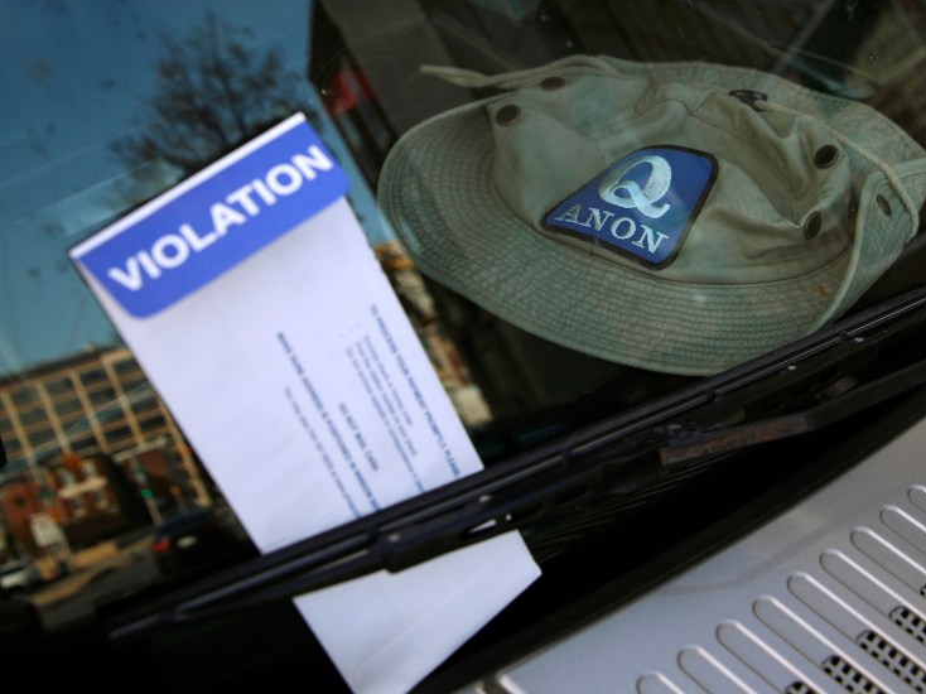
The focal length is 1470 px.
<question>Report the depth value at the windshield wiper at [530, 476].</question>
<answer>71.2 cm</answer>
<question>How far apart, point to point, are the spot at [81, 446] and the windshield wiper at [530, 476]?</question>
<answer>21.4 cm</answer>
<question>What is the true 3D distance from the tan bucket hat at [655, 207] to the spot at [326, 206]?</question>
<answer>22.5 cm</answer>
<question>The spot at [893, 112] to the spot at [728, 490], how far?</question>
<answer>28.6 cm</answer>
